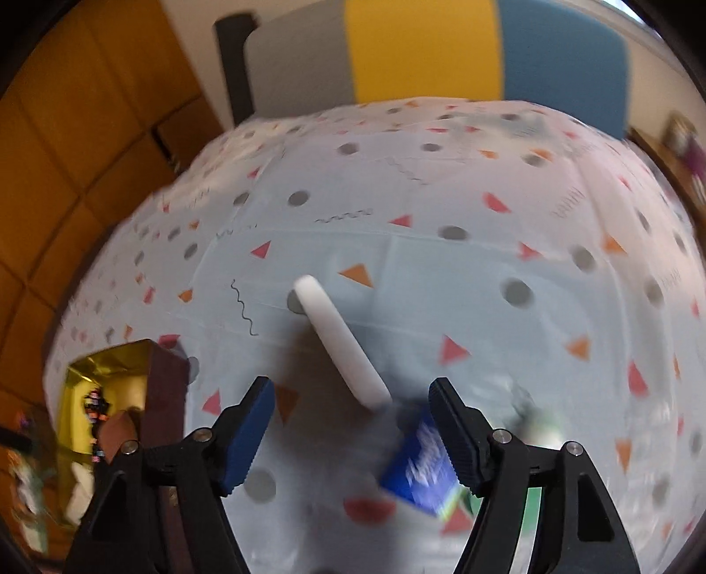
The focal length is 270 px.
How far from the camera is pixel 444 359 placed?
20.4cm

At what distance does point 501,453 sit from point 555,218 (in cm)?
30.1

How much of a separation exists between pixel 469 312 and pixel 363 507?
7.06 inches

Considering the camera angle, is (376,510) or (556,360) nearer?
(376,510)

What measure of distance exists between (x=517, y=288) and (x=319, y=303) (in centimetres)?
18.1

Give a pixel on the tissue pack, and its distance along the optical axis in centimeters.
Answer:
(419,477), 14.4 centimeters

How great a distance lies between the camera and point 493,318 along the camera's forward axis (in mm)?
211

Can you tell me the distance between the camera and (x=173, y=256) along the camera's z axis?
0.358 m

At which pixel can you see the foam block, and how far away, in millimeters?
(340, 345), 165 millimeters

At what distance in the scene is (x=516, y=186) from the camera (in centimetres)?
27.7

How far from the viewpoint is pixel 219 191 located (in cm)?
41.5

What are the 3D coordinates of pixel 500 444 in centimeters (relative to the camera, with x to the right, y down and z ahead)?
(4.5, 4.1, 6.5)

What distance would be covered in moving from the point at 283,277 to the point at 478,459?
0.822 feet

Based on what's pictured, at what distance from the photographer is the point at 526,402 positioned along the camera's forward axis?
17.1cm

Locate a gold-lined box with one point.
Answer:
(110, 380)

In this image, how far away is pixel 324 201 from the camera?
33.9cm

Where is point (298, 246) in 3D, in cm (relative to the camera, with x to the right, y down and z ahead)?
(-6.0, -7.1, 30.1)

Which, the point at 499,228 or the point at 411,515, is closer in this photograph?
the point at 411,515

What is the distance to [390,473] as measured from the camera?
0.492 feet
